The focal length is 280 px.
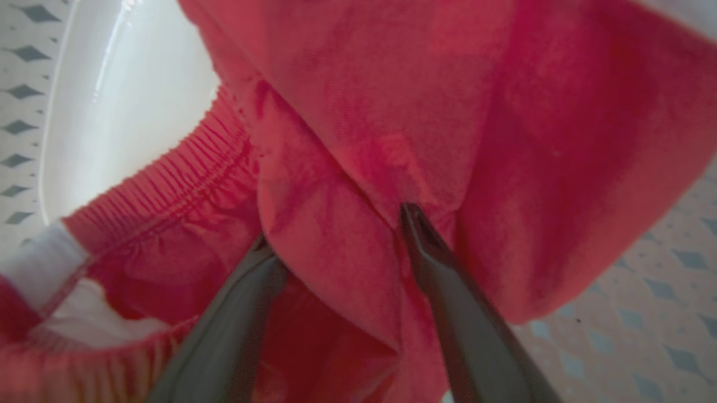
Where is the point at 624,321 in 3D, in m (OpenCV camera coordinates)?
(0.079, 0.039, 0.078)

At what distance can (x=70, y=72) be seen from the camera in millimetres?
96

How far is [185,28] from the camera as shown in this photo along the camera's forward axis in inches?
4.03

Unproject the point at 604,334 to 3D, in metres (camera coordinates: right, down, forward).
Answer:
(0.075, 0.044, 0.081)

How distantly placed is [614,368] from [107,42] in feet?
0.67

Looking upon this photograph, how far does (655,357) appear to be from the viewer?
0.07m

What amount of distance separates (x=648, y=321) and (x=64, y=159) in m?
0.22

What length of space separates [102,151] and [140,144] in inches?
0.67

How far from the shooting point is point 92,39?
0.311 feet

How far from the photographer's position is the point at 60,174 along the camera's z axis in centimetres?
11.1

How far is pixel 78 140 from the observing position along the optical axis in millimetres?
110

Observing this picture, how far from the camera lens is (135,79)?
4.23 inches

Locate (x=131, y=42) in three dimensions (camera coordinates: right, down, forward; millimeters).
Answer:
(-88, -58, 101)

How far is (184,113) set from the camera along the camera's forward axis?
11.5cm

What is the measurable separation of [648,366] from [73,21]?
209 millimetres

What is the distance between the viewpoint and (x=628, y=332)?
0.251 ft
